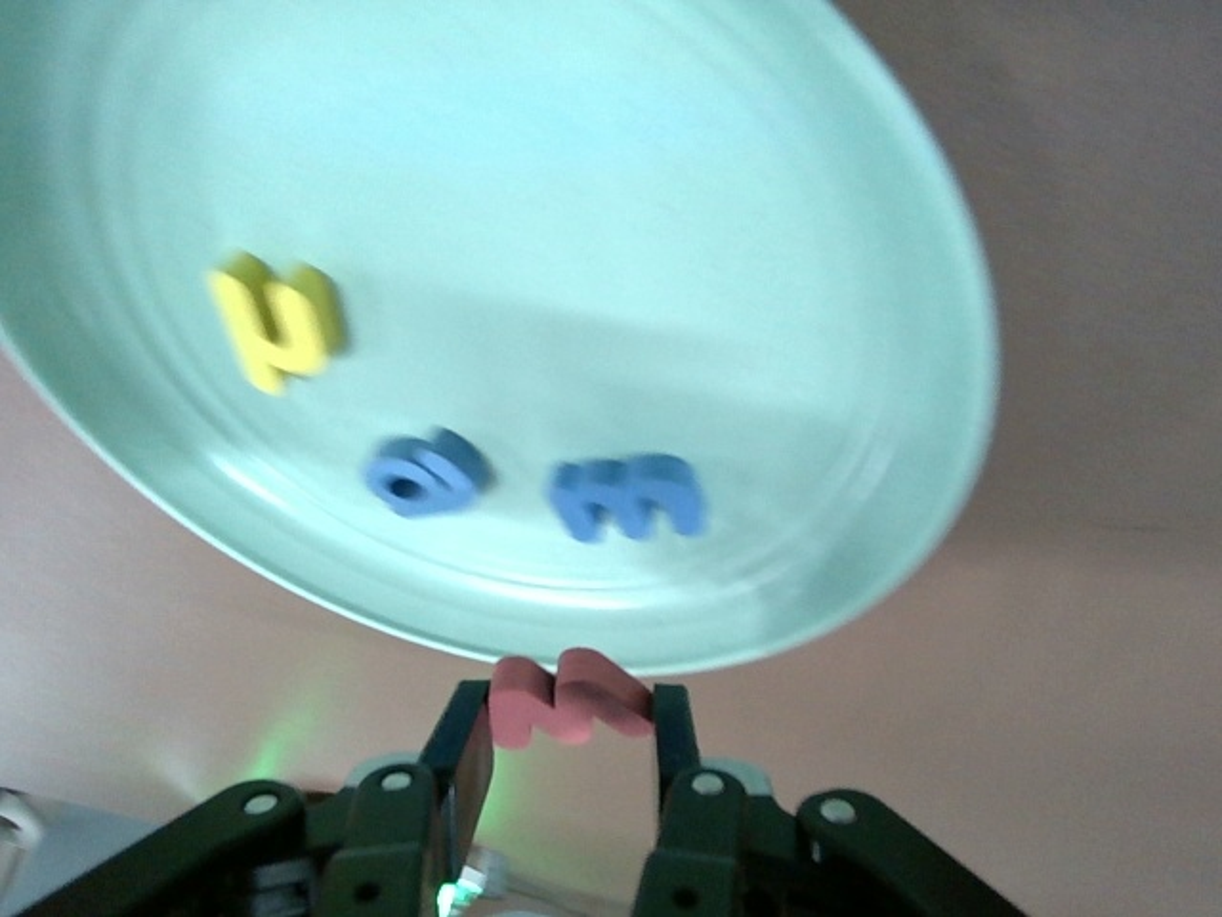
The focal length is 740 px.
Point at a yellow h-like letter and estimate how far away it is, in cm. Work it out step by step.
Position in the image: (287, 329)
Opposite edges: (261, 262), (305, 374)
Apparent size = sqrt((305 - 261)**2 + (374 - 262)**2) = 120 px
Actual size ~ 2.6 cm
Distance = focal length * actual size / apparent size = 740 * 2.6 / 120 = 16.0 cm
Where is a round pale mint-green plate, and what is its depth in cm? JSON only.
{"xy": [608, 230], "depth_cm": 13.7}
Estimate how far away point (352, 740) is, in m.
0.39
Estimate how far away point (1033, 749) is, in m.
0.27
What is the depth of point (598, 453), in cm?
18.2
